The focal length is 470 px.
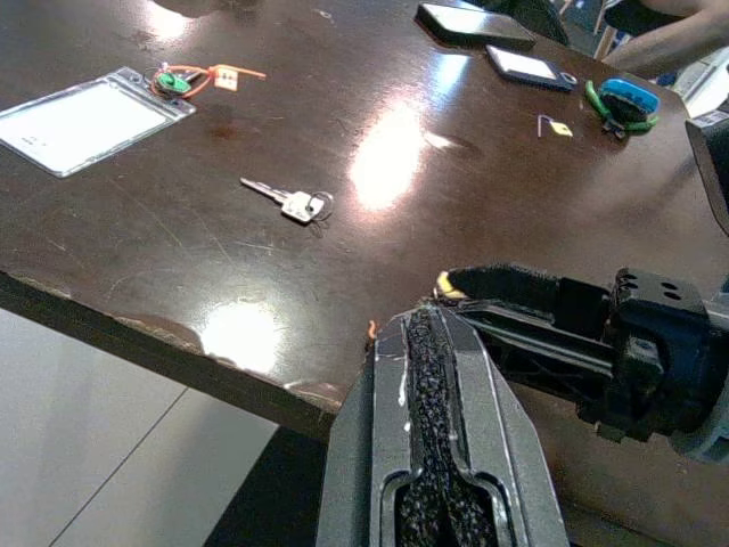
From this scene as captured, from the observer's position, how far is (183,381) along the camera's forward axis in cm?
22.0

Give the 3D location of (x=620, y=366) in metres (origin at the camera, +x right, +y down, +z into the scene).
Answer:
(0.089, 0.032, 0.164)

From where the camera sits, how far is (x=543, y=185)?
15.67 inches

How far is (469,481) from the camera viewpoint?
2.50 inches

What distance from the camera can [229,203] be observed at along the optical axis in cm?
27.1

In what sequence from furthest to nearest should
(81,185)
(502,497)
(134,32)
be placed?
(134,32), (81,185), (502,497)

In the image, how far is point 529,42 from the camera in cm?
62.2

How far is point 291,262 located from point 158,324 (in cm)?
7.6

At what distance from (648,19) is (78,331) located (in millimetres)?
1278

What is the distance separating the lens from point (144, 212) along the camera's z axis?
0.247m

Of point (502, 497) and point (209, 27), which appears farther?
point (209, 27)

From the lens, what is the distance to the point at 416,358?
86 millimetres

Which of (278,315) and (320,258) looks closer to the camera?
(278,315)

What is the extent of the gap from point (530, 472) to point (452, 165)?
332 millimetres

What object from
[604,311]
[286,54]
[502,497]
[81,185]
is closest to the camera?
[502,497]

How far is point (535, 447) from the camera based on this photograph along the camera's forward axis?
0.069 meters

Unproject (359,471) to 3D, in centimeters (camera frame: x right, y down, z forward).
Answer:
(-0.2, 2.8, 6.7)

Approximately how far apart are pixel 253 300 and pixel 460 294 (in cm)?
10.4

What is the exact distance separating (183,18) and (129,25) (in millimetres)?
52

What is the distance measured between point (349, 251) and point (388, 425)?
20.6cm

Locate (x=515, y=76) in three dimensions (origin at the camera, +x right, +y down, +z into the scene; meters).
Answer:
(0.170, -0.233, 0.538)

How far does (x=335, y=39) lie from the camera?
47.2 cm

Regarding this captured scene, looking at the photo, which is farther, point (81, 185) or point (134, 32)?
point (134, 32)
